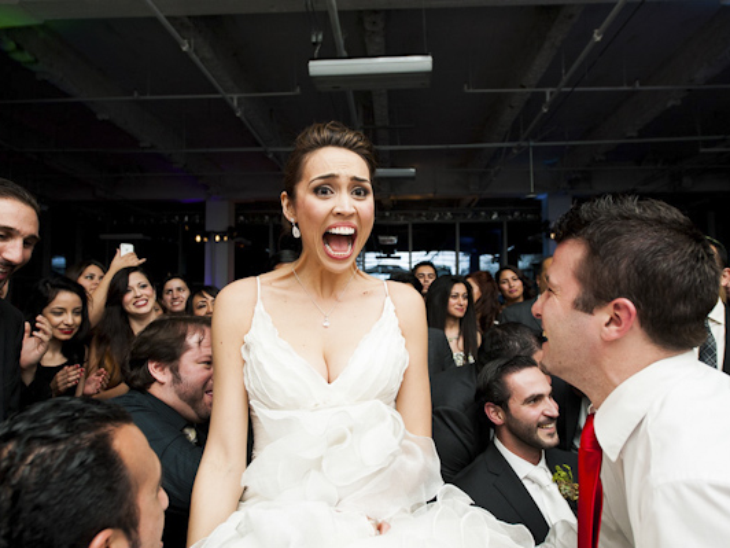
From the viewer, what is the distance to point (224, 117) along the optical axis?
28.2 feet

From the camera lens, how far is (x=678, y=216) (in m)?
1.06

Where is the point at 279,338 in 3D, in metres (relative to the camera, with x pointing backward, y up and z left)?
(-1.38, -0.17, 0.23)

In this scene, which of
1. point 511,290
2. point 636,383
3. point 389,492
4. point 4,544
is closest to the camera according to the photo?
point 4,544

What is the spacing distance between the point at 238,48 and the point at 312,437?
20.2 ft

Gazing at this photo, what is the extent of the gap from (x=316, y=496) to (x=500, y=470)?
1.23m

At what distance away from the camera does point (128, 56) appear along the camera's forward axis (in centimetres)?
658

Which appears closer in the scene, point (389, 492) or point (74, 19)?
point (389, 492)

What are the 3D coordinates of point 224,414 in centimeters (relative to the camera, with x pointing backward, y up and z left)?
(-133, -36, 36)

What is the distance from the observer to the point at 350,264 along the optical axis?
4.78ft

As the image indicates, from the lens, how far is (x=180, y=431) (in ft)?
6.16

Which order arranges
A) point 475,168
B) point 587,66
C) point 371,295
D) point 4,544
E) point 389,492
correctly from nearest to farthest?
point 4,544 < point 389,492 < point 371,295 < point 587,66 < point 475,168

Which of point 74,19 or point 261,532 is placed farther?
point 74,19

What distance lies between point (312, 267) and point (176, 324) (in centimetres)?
89

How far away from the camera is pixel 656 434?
2.80 feet

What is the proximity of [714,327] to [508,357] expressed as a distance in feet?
3.75

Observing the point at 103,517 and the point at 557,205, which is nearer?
the point at 103,517

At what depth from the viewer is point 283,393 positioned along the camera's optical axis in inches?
52.3

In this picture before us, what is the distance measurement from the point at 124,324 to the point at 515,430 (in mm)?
2774

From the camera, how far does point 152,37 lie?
6.00 m

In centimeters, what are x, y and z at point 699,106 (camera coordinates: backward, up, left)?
(-815, 264, -526)

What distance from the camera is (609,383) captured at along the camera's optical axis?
1064mm

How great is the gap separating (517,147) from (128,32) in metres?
5.90
